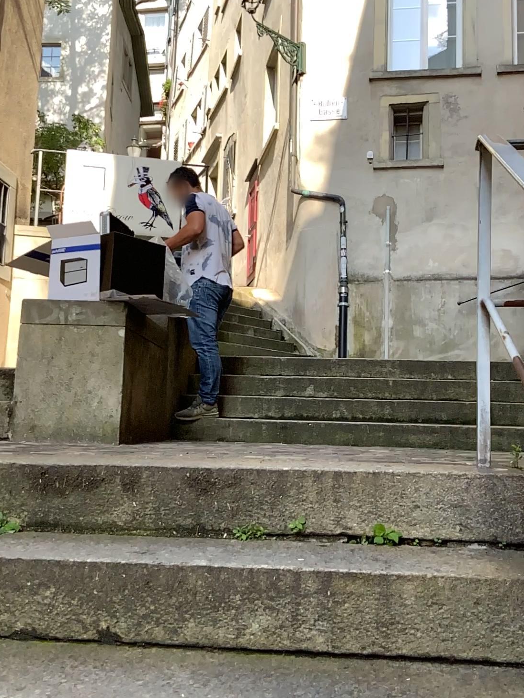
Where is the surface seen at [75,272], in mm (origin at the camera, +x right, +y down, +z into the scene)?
(-896, -371, 3717)

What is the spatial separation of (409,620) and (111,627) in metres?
0.61

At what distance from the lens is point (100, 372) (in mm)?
3568

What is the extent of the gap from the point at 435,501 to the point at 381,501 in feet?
0.43

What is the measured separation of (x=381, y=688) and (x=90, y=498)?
910 millimetres

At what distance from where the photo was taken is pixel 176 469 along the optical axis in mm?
1984

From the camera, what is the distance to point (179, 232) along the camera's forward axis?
4866mm

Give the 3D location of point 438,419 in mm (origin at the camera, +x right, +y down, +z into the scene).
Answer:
(1088, 433, 4698)

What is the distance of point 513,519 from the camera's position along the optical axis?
72.5 inches

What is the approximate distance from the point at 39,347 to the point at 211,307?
4.95 feet

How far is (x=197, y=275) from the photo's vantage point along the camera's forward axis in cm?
485

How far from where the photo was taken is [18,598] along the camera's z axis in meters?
1.64

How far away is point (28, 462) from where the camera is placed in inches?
78.3

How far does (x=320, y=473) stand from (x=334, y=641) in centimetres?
49

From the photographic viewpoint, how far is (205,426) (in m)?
4.50

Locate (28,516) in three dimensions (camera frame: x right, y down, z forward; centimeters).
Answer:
(-58, 42, 193)

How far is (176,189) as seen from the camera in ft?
15.7

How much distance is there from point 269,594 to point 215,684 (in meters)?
0.25
